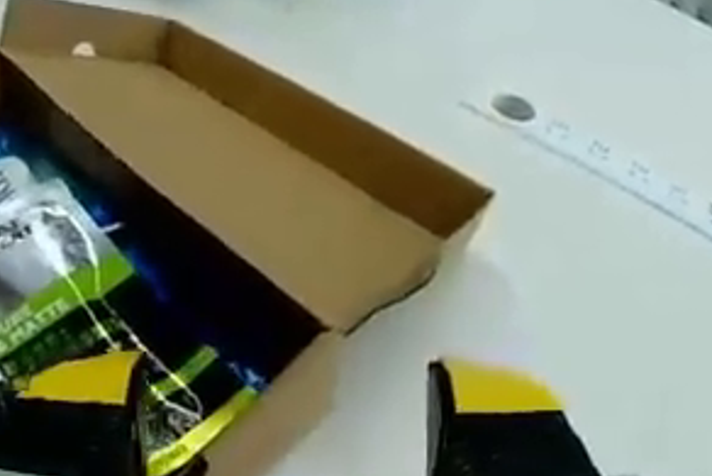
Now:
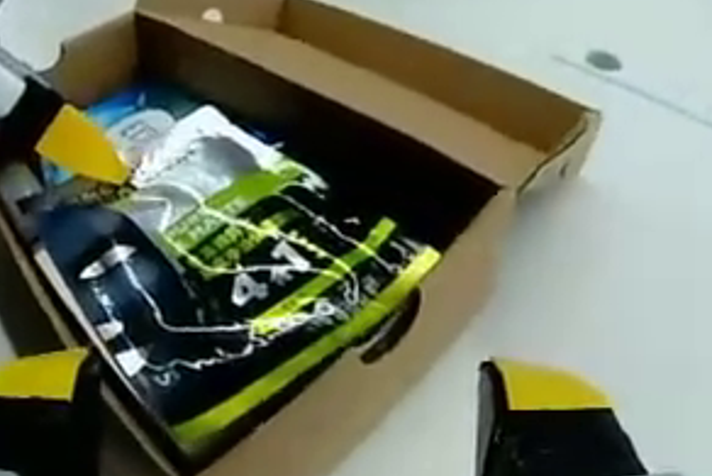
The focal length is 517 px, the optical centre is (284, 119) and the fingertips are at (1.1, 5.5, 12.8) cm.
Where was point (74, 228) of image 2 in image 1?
out of view
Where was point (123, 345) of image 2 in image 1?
out of view
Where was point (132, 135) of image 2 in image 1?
out of view
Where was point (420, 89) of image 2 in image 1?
[300, 147]
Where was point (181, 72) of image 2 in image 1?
[42, 121]
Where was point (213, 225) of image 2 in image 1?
[33, 329]
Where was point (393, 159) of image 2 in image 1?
[224, 269]
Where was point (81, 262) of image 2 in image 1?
out of view
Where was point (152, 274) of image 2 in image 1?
out of view
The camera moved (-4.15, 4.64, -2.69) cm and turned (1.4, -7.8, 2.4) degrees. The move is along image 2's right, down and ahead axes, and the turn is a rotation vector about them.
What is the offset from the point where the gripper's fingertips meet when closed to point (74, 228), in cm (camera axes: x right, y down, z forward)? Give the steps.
Match in image 1: out of view, so can't triangulate
Depth by eye ≈ 21.3 cm
Right of the camera ≈ -9.4 cm
Down from the camera ≈ 4.8 cm
Offset = (right, down, depth) - fingertips = (-9.4, 4.8, 21.3) - (1.1, 5.5, 12.8) = (-10.5, -0.7, 8.5) cm
Between the fingers? no
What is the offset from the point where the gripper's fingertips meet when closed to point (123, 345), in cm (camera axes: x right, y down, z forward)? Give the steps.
Match in image 1: out of view, so can't triangulate
Depth by eye ≈ 16.3 cm
Right of the camera ≈ -5.7 cm
Down from the camera ≈ 7.9 cm
Offset = (right, down, depth) - fingertips = (-5.7, 7.9, 16.3) - (1.1, 5.5, 12.8) = (-6.8, 2.4, 3.5) cm
Between the fingers? no
